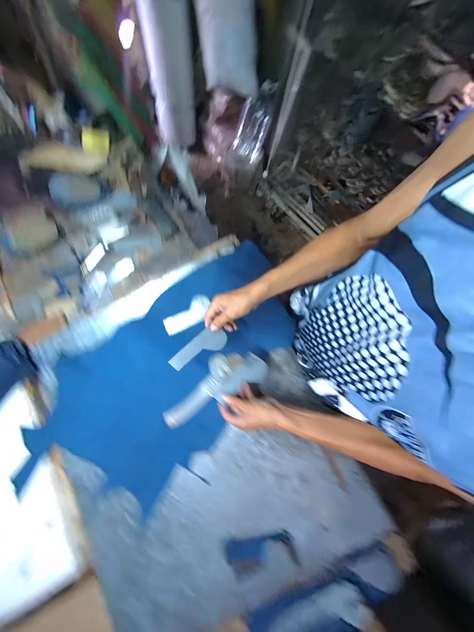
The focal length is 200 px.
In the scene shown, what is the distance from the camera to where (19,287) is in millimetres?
589

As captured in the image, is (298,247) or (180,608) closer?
(180,608)

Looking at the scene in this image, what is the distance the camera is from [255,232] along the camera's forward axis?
1.619 metres

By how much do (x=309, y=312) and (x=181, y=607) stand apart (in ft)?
2.186

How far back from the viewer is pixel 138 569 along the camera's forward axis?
438 mm

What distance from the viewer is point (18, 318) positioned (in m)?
0.566

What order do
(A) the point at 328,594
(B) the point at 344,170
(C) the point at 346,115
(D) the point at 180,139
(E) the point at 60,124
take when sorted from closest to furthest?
1. (A) the point at 328,594
2. (E) the point at 60,124
3. (C) the point at 346,115
4. (B) the point at 344,170
5. (D) the point at 180,139

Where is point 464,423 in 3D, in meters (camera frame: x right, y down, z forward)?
(0.201, 0.095, 0.177)

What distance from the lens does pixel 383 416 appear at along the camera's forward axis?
0.269 meters

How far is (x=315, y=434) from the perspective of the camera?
1.181 feet

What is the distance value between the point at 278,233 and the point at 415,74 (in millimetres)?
947

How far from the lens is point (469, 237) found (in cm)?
16.0

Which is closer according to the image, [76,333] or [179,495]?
[179,495]

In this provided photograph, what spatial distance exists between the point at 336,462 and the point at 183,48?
7.273ft

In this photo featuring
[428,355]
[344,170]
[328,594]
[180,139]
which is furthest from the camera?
[180,139]

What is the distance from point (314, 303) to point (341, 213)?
140.9 cm

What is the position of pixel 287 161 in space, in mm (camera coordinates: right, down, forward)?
(391, -1199, 1556)

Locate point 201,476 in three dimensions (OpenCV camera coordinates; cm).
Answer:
(-8.4, 37.6, 47.1)

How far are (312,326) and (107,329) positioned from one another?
52.2cm

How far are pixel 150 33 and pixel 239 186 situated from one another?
951 mm

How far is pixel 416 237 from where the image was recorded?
20.1cm

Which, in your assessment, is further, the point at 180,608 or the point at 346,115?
the point at 346,115

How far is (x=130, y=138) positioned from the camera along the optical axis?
2.400 feet
